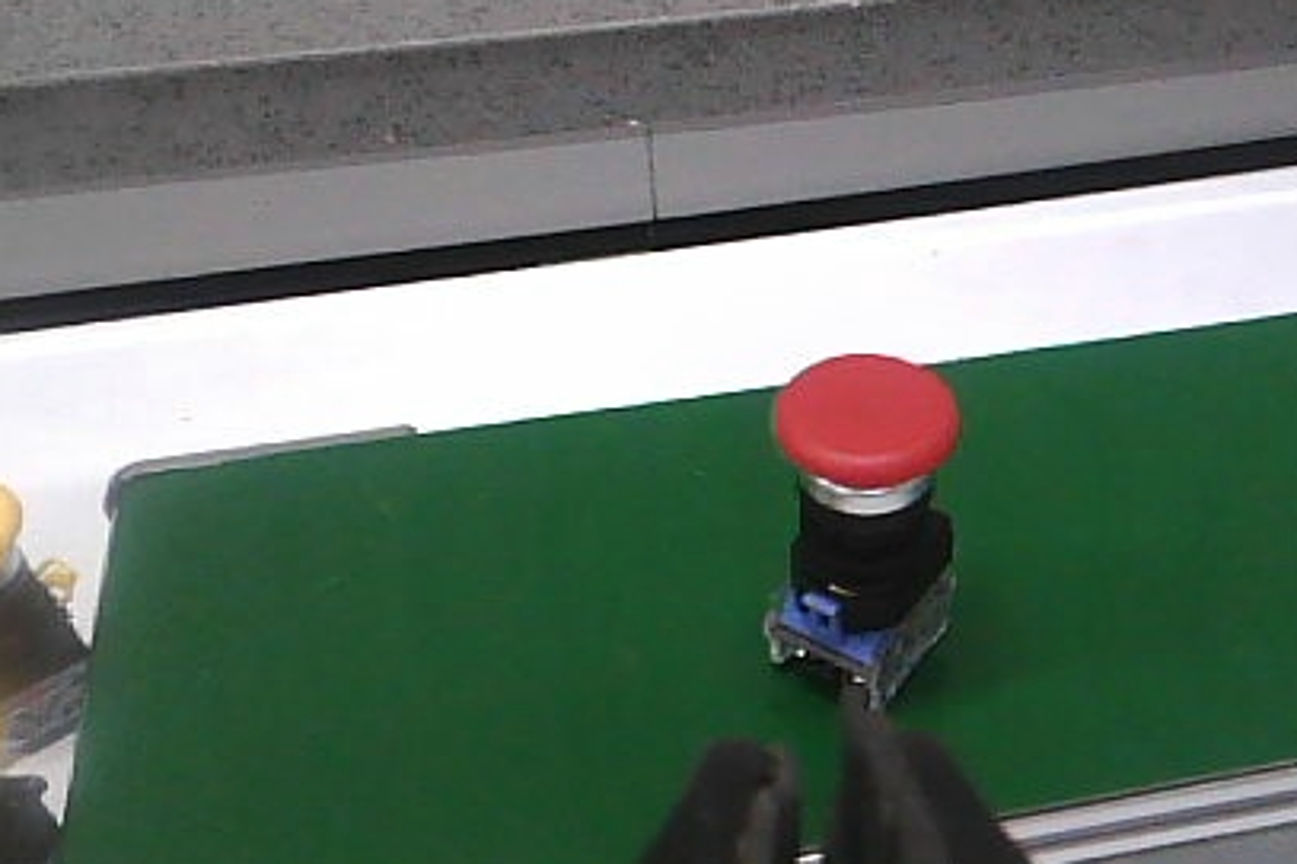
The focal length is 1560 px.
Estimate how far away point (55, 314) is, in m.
0.57
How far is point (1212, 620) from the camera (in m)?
0.37
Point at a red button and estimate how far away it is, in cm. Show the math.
Position in the image: (868, 422)
Edge pixels: (775, 420), (957, 420)
Apparent span = 957 − 775 = 182 px
Actual span ≈ 3.6 cm
Depth = focal length × actual span ÷ apparent span = 1560 × 3.6 ÷ 182 = 30.9 cm
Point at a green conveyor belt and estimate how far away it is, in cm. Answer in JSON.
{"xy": [415, 680], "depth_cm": 36.2}
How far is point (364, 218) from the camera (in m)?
0.57
